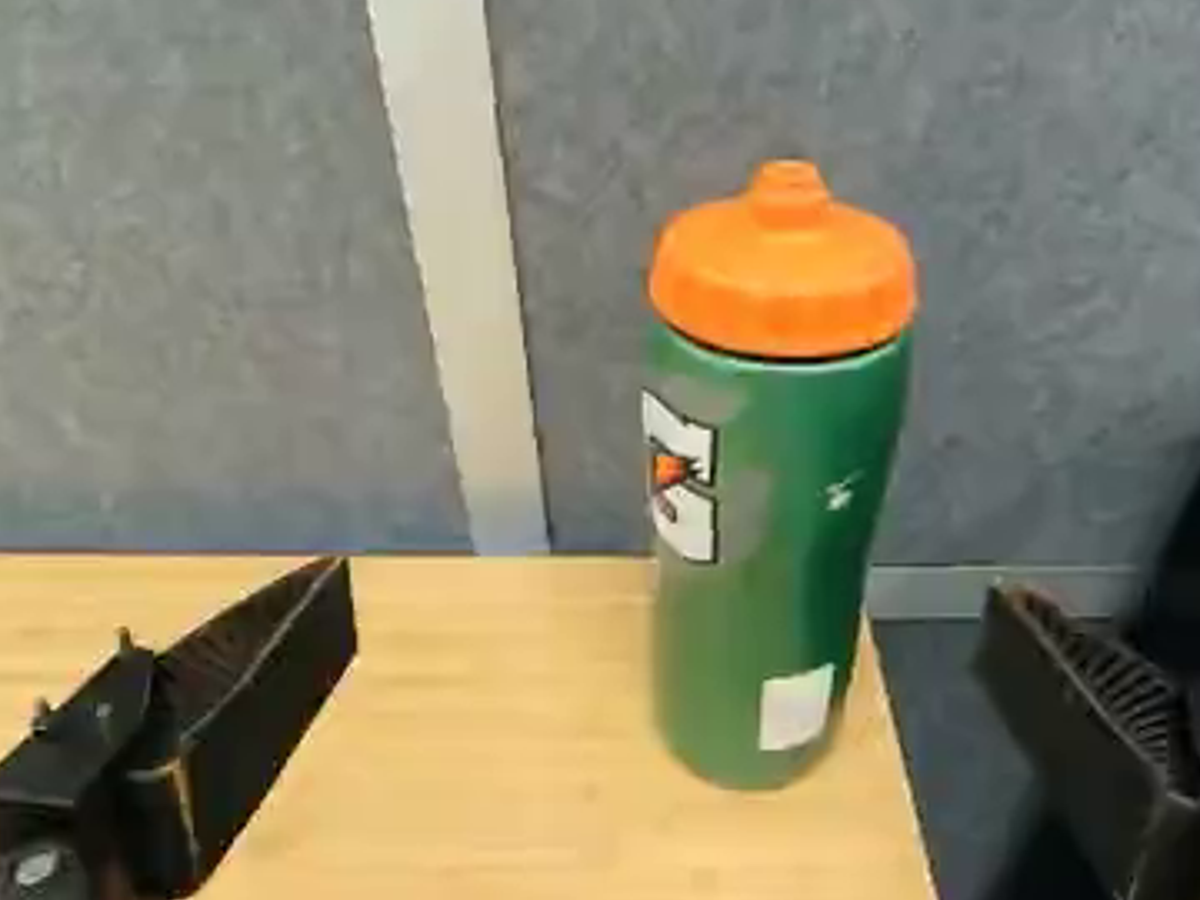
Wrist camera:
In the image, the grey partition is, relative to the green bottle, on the left.
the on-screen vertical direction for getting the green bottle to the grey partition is up
